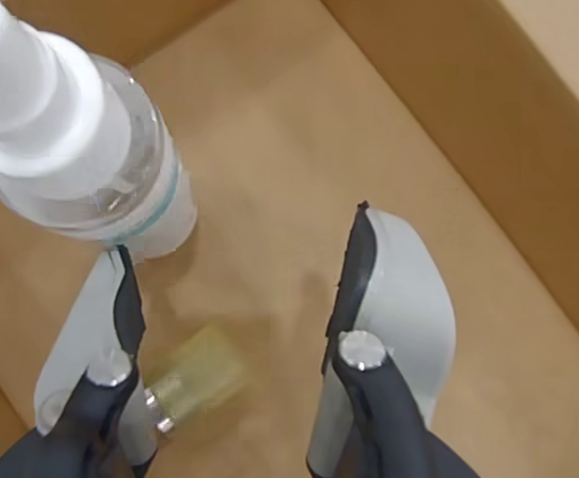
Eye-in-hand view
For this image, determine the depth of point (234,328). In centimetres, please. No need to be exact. Approximately 19 cm.
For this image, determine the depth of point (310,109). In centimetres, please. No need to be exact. Approximately 20 cm.
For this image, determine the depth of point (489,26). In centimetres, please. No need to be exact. Approximately 15 cm.
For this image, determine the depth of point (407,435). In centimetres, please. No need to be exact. Approximately 8 cm.
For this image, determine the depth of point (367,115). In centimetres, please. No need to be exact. Approximately 20 cm.
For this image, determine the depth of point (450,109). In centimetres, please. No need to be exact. Approximately 18 cm.
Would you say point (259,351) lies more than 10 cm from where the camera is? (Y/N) Y
